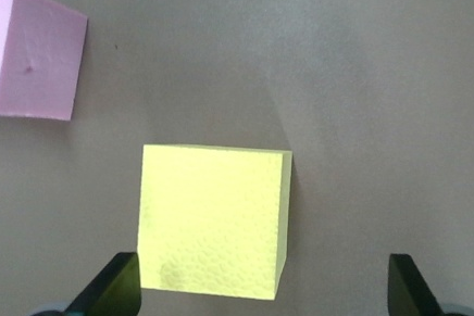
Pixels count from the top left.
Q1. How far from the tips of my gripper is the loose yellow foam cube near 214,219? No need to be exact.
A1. 3 centimeters

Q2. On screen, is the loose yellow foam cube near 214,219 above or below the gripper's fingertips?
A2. above

